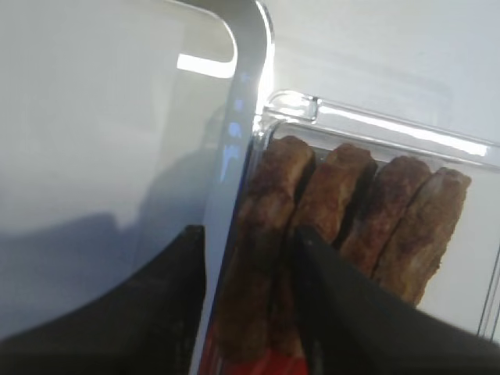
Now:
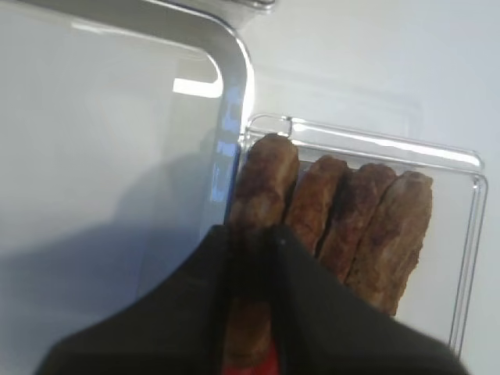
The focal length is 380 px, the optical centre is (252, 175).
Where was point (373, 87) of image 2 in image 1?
[407, 68]
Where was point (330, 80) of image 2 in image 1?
[359, 58]
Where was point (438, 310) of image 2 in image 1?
[457, 317]
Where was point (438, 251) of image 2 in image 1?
[463, 255]
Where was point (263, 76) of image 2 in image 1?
[283, 49]
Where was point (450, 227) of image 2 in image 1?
[478, 229]
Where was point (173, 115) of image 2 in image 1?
[179, 88]
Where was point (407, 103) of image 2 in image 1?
[443, 89]
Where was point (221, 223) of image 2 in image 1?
[227, 212]
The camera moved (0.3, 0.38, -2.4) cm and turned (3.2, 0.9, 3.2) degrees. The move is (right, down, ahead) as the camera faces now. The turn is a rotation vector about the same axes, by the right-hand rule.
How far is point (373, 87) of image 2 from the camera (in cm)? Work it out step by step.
In image 1: (407, 68)
Lens distortion: small
With the camera's turn undone = (407, 68) rotated by (-3.2, -0.9, -3.2) degrees = (392, 83)
Disparity in x = 392 - 373 = 19 px
Pixels from centre = 392 - 252 = 140 px
Depth = (focal length × move right - pixels from centre × move ahead) / disparity = (380 × 0.3 - 140 × (-2.4)) / 19 = (114 - (-336)) / 19 = 450 / 19 = 23.7 cm
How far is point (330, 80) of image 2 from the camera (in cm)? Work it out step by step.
In image 1: (359, 58)
Lens distortion: small
With the camera's turn undone = (359, 58) rotated by (-3.2, -0.9, -3.2) degrees = (345, 76)
Disparity in x = 345 - 330 = 15 px
Pixels from centre = 345 - 252 = 93 px
Depth = (focal length × move right - pixels from centre × move ahead) / disparity = (380 × 0.3 - 93 × (-2.4)) / 15 = (114 - (-223.2)) / 15 = 337.2 / 15 = 22.5 cm
